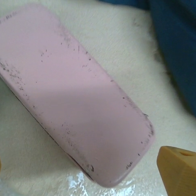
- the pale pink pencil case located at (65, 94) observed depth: 12.2 centimeters
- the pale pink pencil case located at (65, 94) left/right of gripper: left
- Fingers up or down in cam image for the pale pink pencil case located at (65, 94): up
